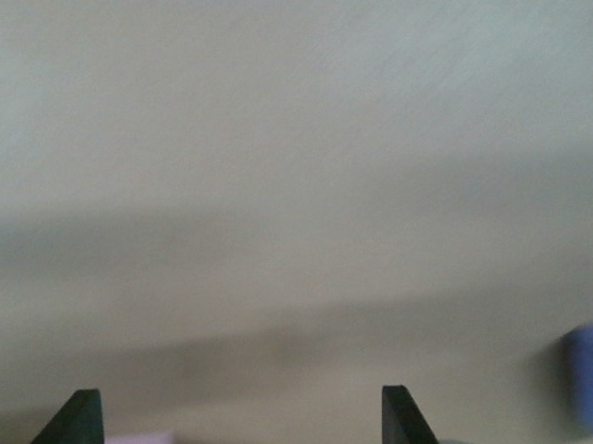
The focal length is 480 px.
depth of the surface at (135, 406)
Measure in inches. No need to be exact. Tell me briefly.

Approximately 10 in.

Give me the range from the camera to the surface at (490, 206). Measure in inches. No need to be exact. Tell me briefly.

Roughly 10 in.

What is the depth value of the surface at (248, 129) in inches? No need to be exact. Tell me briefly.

Close to 9 in.

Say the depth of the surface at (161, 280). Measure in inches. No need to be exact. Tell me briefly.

Approximately 9 in.

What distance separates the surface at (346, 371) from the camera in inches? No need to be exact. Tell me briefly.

It's roughly 10 in from the lens.

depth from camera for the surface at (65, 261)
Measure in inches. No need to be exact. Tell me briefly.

It's 9 in away.

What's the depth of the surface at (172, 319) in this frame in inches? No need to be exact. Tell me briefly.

Around 10 in.

